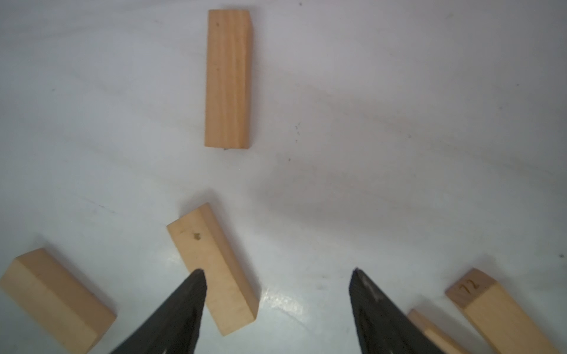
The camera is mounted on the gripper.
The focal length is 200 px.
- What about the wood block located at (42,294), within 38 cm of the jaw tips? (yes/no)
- yes
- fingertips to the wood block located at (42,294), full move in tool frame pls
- left: 15.5 cm; down: 4.4 cm; forward: 2.2 cm
